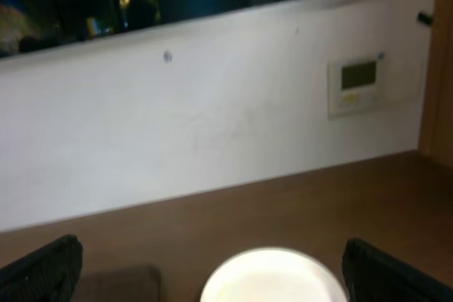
### Which way and how far, horizontally and vertically, to line the fingers up with the plates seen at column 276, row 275? (Unit: cm) Return JSON. Count right and down as positive.
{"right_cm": 9.8, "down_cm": 27.3}

### How far ahead, along the approach direction, is the plates from the gripper fingers? (Unit: cm) Return JSON.
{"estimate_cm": 22.4}

